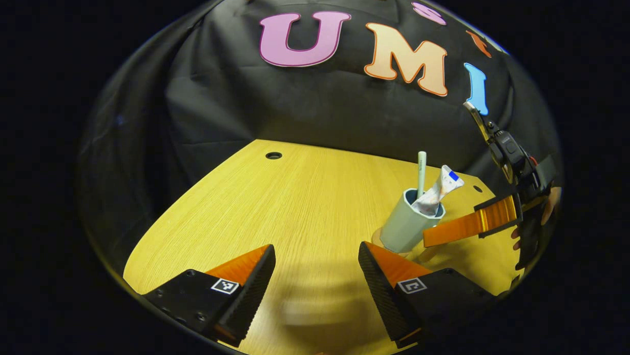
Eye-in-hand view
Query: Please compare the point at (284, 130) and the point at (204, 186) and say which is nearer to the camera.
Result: the point at (204, 186)
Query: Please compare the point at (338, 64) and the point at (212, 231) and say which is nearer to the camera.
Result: the point at (212, 231)
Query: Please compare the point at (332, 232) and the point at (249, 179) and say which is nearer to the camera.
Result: the point at (332, 232)
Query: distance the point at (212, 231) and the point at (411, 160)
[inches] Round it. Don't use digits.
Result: twenty-seven inches
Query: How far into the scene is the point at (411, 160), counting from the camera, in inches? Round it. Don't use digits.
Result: twenty-three inches
